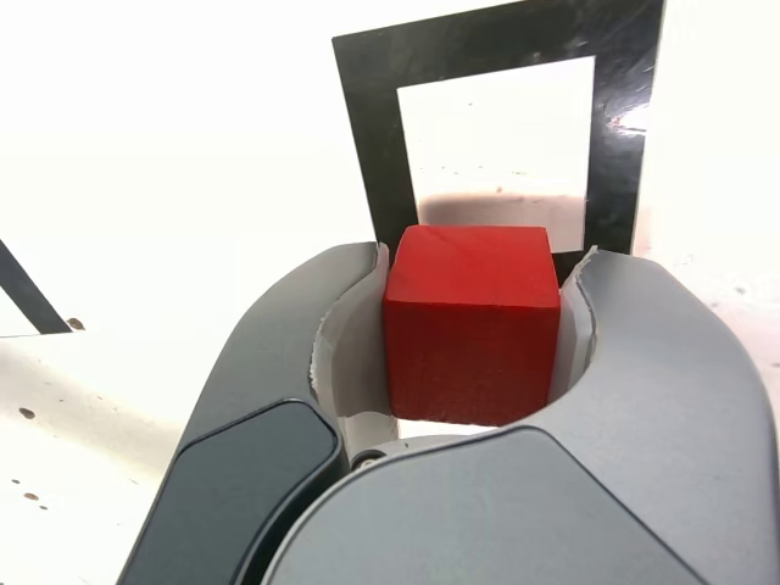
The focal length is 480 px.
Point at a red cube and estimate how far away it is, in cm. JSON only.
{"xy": [502, 341], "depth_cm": 10.9}
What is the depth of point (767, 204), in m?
0.166
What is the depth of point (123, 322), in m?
0.237
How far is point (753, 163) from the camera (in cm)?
15.8
